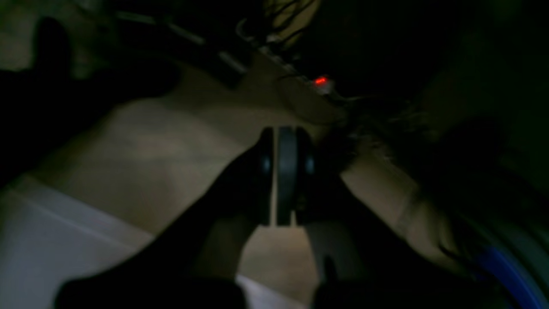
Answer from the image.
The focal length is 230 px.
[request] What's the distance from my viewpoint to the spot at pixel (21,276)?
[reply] 162mm
